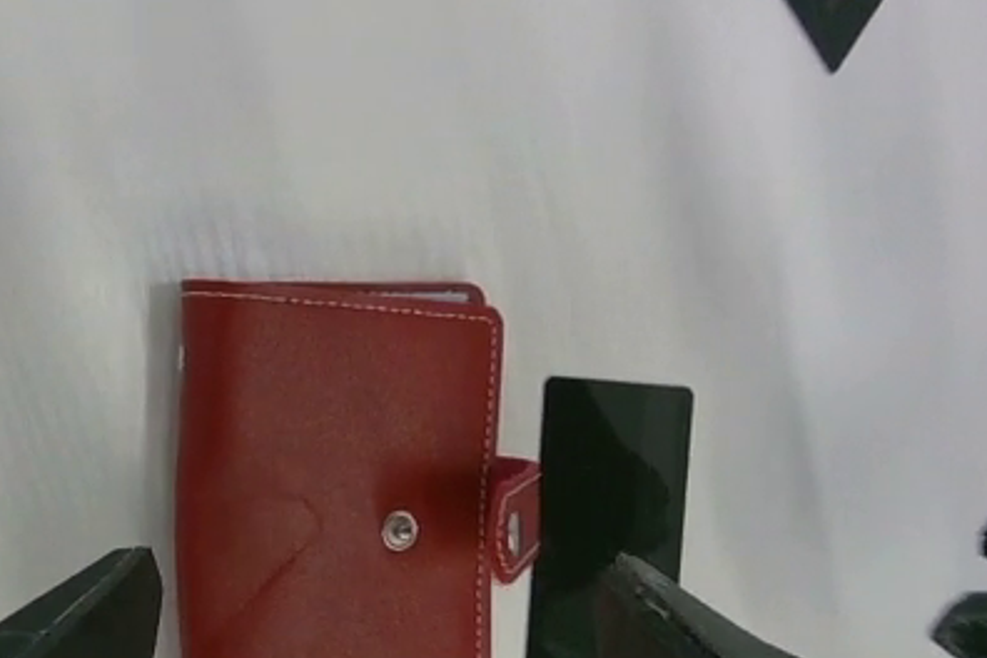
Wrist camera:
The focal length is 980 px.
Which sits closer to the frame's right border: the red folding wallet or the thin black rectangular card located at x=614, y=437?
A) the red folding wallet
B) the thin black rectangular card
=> B
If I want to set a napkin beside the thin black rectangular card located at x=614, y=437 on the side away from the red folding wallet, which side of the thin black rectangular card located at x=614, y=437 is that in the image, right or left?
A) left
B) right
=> B
